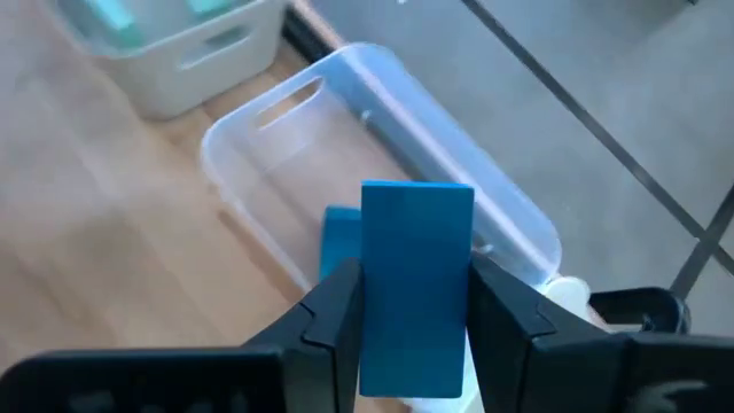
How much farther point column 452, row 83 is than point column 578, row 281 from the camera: 128.4 cm.
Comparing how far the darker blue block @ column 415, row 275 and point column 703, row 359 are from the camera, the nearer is point column 703, row 359.
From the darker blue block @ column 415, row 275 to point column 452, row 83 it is 154.6 cm.
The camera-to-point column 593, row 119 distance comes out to 163.5 cm.
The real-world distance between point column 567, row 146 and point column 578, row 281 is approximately 151.4 cm.
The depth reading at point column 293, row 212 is 28.9 cm.
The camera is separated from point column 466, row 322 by 9.1 cm.
